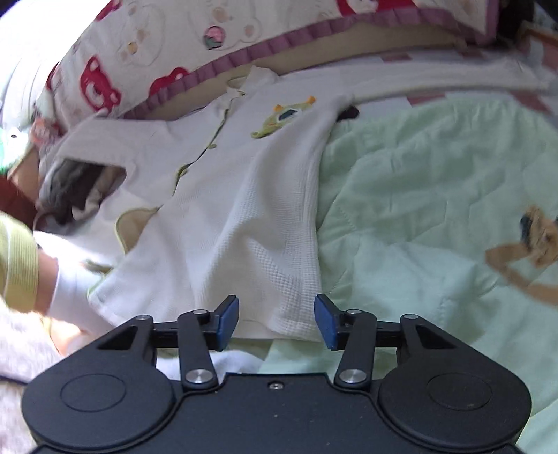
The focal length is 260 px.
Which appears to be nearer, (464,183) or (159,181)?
(464,183)

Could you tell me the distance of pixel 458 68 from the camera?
1.044 ft

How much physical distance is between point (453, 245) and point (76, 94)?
1248 millimetres

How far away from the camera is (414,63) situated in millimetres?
390

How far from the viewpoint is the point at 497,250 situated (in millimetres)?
130

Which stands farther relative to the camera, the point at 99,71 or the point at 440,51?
the point at 99,71

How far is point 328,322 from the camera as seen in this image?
99 millimetres

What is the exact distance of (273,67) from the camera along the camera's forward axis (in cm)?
59.1

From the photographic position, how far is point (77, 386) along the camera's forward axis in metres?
0.042

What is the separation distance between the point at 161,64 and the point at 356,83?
0.605m

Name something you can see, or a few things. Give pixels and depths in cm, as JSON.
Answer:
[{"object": "pale green quilt", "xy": [436, 192], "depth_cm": 17.5}]

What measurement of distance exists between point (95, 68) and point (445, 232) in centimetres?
109.3

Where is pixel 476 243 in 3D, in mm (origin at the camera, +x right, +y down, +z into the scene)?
(143, 0, 141)

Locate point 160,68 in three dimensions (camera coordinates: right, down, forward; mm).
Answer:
(-355, -544, 621)

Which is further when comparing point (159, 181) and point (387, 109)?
point (159, 181)

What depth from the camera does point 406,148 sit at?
200mm

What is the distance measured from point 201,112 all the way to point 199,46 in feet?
0.713

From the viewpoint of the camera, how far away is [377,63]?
45.4cm
